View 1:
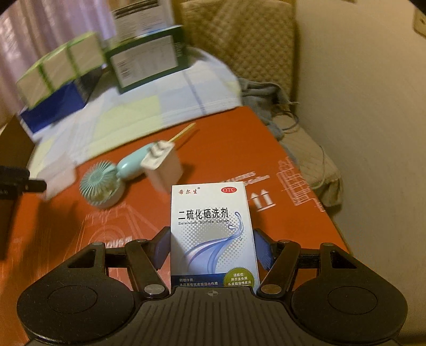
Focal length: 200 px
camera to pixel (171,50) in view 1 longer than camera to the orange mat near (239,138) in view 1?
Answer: yes
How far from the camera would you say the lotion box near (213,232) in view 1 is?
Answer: approx. 0.132 meters
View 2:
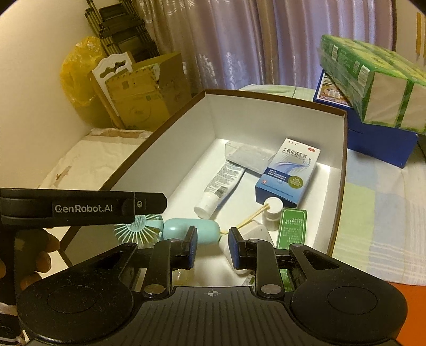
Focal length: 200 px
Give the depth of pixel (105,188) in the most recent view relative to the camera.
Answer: approx. 0.218 meters
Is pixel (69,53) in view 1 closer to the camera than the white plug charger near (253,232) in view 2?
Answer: no
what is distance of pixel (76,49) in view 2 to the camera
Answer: approx. 0.836 meters
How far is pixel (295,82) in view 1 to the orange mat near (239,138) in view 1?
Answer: approx. 0.705 meters
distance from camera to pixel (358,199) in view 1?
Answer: approx. 0.644 meters
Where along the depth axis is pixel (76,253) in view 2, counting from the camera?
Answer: approx. 0.184 meters
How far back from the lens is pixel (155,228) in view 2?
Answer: approx. 0.215 meters
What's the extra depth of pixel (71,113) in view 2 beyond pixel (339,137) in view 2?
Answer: approx. 0.852 meters
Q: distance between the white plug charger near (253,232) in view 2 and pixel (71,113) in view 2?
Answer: approx. 1.493 meters
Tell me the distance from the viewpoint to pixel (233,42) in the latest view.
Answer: approx. 1.153 meters
